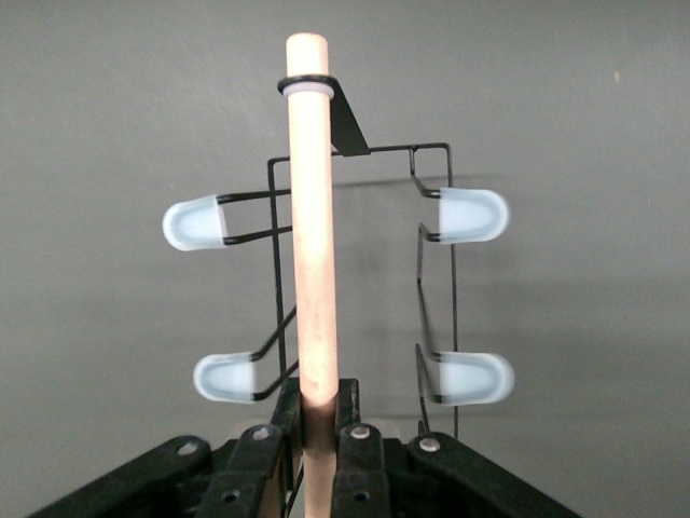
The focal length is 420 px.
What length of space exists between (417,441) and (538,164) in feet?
1.11

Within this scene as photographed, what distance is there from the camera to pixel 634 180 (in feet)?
1.23

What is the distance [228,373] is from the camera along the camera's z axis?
16.8 centimetres

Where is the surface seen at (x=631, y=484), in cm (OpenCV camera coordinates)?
(28.9, 22.5, 42.3)

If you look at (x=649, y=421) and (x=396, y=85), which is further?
(x=649, y=421)

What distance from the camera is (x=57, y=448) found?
49.3cm

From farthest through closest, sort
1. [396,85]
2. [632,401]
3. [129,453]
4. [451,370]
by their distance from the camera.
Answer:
[129,453]
[632,401]
[396,85]
[451,370]

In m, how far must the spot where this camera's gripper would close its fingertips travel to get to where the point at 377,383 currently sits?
0.28

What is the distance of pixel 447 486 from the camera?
98 mm

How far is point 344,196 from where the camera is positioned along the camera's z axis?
1.326 ft

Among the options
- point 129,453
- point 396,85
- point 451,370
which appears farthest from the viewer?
point 129,453

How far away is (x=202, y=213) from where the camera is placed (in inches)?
6.01

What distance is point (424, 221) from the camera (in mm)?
400

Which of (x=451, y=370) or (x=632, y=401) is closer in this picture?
(x=451, y=370)

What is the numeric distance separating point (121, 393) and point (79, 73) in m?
0.34

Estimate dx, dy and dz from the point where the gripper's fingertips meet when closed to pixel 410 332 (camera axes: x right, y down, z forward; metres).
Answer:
(0.073, 0.007, 0.257)

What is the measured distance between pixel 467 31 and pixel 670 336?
1.117ft

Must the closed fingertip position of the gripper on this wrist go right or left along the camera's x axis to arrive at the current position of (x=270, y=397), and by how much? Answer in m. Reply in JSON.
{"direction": "left", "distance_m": 0.074}

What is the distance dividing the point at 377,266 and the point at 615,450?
0.30m

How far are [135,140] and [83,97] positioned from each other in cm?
6.7

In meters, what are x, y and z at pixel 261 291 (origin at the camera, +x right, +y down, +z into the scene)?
(-0.089, 0.029, 0.430)

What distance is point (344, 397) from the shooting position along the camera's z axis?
0.474 feet

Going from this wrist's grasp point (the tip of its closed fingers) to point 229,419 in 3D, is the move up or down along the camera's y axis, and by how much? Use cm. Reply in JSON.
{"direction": "down", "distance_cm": 11.0}

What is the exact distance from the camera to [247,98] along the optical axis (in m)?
0.40

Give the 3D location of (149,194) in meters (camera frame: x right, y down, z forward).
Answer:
(-0.203, -0.070, 0.424)

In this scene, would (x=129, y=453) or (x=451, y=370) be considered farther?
(x=129, y=453)
